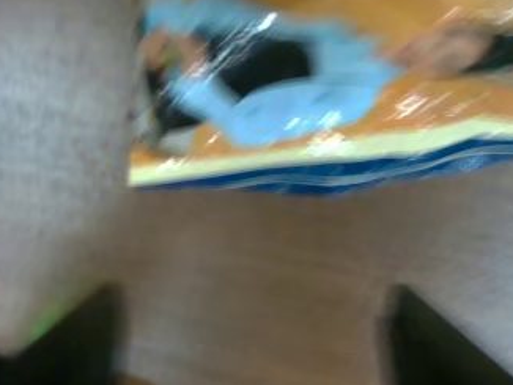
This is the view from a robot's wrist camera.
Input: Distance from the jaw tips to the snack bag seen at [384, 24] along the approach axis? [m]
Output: 0.019 metres
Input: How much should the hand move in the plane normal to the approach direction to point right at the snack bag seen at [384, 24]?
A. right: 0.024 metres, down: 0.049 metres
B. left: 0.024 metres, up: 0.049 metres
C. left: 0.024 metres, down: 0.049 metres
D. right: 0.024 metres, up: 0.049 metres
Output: D.
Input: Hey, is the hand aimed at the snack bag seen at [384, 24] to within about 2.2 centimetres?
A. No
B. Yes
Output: A.
